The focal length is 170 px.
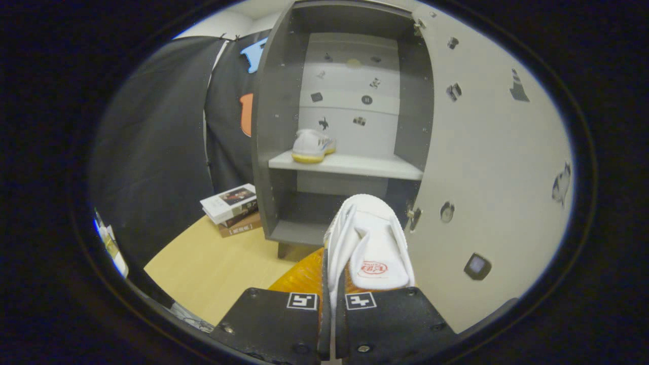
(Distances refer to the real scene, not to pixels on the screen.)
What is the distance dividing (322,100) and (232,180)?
2.322 ft

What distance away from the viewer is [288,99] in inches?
15.18

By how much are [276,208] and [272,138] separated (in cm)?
20.2

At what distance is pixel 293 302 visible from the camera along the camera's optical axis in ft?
0.201

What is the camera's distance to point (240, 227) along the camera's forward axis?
539 millimetres

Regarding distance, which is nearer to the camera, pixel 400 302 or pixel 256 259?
pixel 400 302

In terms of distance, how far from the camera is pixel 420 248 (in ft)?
0.954

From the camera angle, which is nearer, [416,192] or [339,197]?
[416,192]

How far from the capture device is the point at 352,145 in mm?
541

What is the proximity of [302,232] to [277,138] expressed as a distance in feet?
0.902

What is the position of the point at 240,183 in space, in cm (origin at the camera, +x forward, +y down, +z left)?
(85.7, -3.6, 50.7)

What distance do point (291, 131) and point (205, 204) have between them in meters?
0.460

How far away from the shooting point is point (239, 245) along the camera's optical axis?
48.3 cm

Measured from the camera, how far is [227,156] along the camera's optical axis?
0.804 meters

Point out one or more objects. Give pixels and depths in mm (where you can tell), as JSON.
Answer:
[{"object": "grey cabinet", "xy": [268, 132], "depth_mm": 321}, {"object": "white shoe", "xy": [368, 243]}, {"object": "pale wooden table", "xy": [213, 264], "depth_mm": 368}]

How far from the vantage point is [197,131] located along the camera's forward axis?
27.70 inches

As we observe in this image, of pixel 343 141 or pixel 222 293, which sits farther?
pixel 343 141

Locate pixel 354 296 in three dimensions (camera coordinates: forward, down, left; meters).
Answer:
(0.067, 0.063, -0.013)
